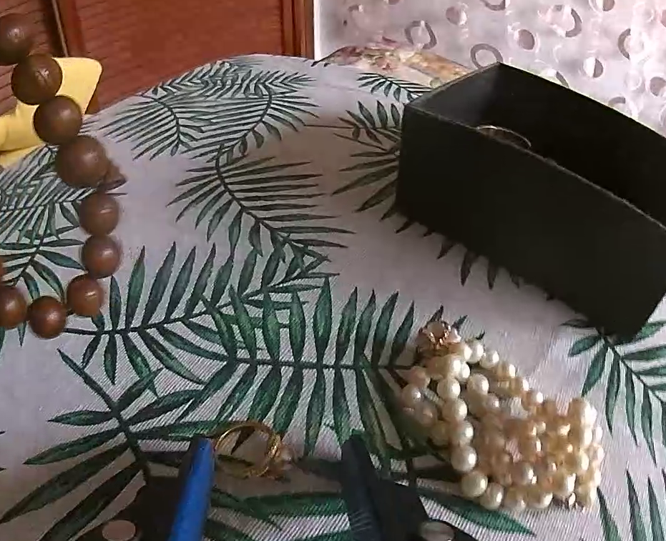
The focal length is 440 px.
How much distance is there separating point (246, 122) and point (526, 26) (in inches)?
73.73

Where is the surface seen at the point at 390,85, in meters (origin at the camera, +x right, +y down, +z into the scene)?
(0.051, -0.156, 0.347)

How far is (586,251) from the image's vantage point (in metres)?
0.152

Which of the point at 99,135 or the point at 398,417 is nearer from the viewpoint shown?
the point at 398,417

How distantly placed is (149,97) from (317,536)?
35.9 centimetres

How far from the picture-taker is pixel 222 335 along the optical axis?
0.156 meters

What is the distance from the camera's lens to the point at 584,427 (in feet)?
0.347

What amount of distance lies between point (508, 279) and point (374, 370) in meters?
0.078

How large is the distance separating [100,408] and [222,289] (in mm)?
67

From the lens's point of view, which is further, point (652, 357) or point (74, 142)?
point (652, 357)

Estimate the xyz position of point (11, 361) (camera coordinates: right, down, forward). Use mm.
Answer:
(-130, 33, 142)

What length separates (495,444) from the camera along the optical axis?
0.115 m

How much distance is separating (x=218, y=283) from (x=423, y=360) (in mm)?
86

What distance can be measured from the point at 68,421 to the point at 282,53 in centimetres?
133.0

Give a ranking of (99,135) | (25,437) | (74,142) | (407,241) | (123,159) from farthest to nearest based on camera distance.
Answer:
(99,135) > (123,159) > (407,241) > (25,437) > (74,142)

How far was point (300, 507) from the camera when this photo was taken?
0.111 metres

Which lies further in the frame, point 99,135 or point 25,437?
point 99,135

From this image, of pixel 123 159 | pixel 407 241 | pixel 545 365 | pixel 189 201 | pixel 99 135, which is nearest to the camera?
pixel 545 365

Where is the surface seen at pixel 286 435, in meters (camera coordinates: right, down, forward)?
(-0.014, 0.050, 0.128)

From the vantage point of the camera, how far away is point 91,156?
93 mm

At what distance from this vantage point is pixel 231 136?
0.896 ft

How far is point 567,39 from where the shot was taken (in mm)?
1514

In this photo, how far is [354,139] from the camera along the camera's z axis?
0.270m
